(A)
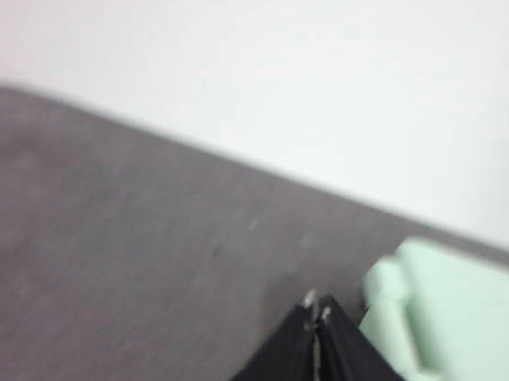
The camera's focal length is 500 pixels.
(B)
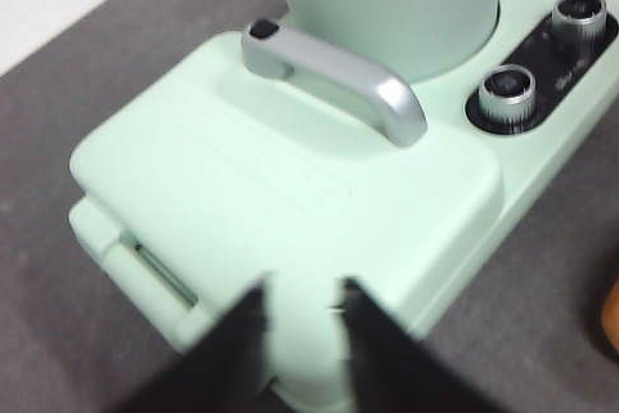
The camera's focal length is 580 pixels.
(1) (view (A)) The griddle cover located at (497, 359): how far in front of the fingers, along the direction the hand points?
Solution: Around 6 inches.
